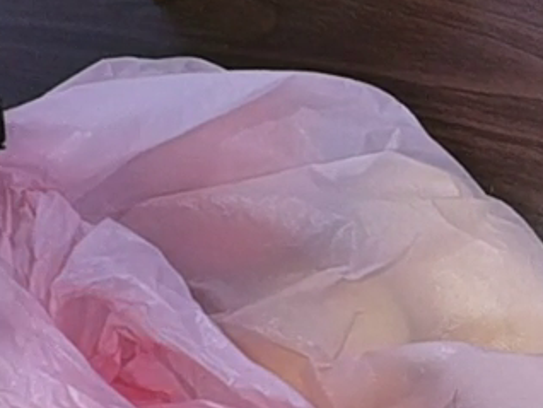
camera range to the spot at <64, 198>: 6 inches
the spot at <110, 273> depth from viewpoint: 5 inches
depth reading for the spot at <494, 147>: 9 inches
